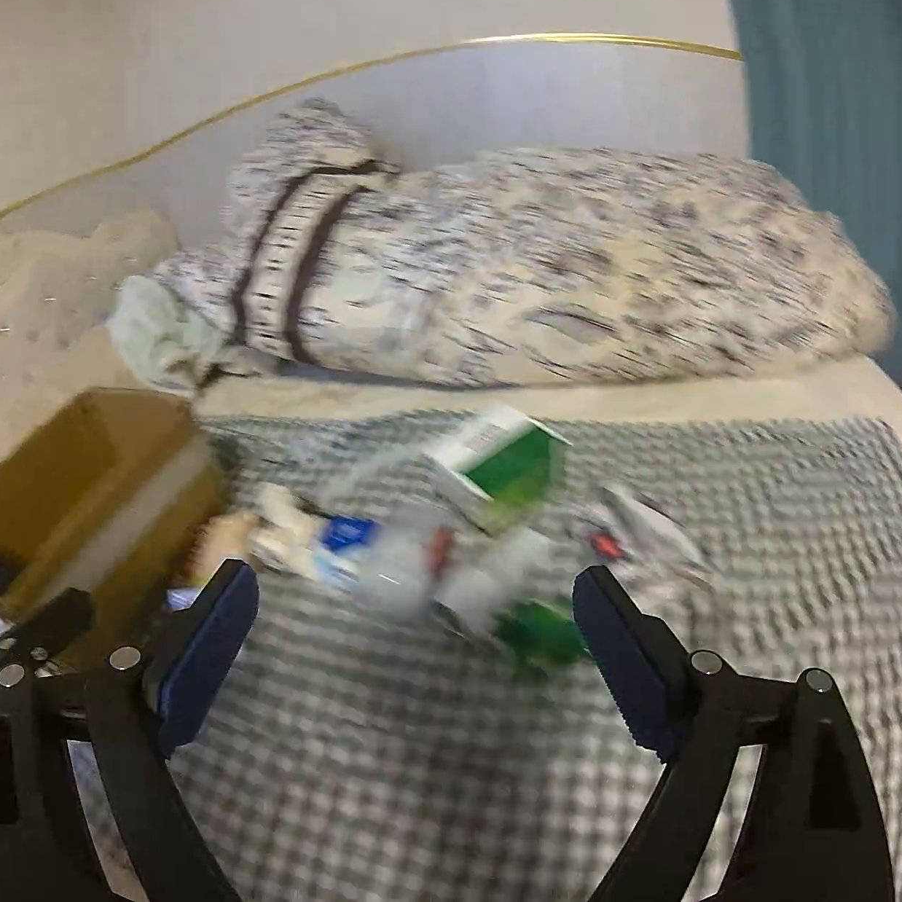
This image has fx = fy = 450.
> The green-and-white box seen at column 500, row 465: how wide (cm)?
9.4 centimeters
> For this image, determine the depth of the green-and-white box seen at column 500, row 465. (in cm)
34.5 centimeters
